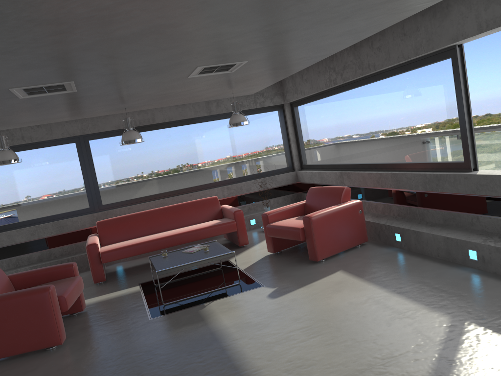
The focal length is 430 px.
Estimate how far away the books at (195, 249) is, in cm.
615.1
